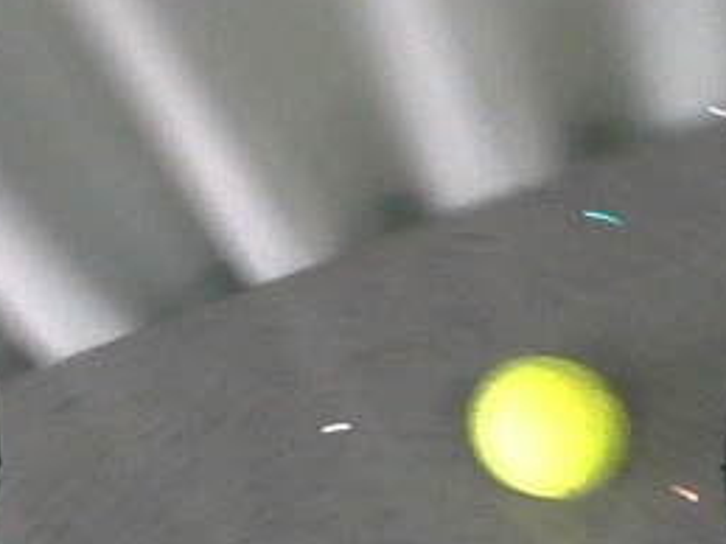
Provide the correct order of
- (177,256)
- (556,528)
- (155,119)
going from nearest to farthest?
(556,528) < (155,119) < (177,256)

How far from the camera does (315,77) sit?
606 millimetres

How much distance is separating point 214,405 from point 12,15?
26.3cm

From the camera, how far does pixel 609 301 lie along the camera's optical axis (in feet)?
2.052

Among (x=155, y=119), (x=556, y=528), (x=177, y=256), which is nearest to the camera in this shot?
(x=556, y=528)

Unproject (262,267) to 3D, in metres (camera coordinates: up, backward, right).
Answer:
(0.003, -0.694, -0.063)

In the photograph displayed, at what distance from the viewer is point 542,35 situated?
0.629 meters

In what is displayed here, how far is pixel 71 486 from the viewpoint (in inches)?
26.30

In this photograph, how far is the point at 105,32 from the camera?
0.550 metres

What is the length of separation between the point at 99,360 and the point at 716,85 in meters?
0.419

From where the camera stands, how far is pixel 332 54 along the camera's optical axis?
1.969 ft

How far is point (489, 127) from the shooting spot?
0.665 m

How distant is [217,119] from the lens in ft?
1.987

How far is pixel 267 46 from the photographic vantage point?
585 millimetres

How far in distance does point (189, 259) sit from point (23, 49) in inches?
6.97

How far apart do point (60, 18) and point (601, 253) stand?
324mm

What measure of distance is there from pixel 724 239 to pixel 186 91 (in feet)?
0.990

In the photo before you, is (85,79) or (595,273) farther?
(595,273)

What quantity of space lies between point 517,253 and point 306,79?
0.536 ft

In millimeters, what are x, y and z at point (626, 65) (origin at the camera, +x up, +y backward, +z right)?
(121, -662, 152)

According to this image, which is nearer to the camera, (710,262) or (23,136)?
(23,136)

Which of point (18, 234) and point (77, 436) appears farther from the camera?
point (77, 436)

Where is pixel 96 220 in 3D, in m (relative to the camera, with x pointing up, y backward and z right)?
(0.030, -0.629, -0.152)
